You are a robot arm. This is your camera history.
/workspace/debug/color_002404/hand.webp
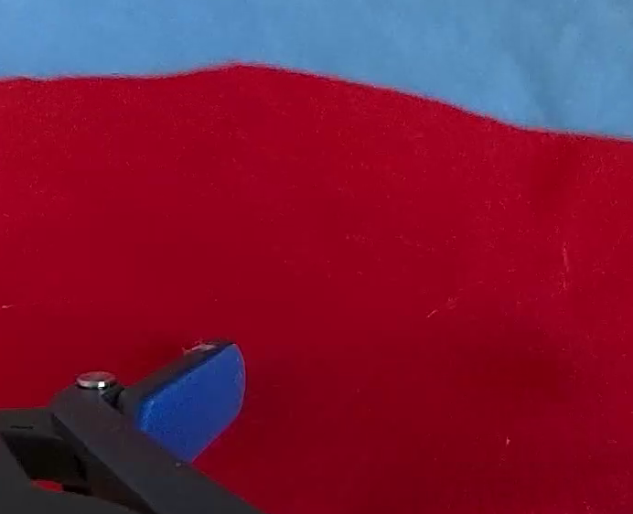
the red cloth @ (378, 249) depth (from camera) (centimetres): 19
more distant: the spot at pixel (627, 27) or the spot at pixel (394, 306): spot at pixel (627, 27)
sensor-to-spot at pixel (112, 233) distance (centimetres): 20
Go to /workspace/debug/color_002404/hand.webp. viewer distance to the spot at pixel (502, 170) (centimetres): 21
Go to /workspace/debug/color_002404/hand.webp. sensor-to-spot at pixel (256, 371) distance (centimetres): 18
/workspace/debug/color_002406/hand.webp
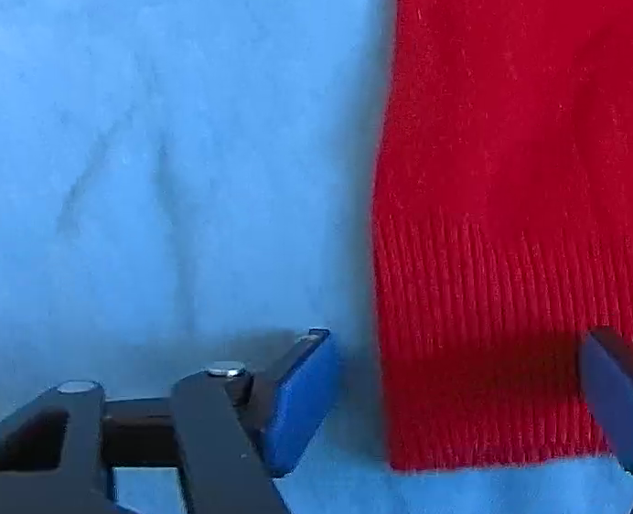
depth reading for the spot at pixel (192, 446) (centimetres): 9
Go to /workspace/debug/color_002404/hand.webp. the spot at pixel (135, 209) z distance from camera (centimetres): 20
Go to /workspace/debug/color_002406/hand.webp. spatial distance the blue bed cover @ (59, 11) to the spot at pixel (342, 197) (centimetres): 14
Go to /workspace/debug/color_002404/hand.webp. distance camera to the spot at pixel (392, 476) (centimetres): 16
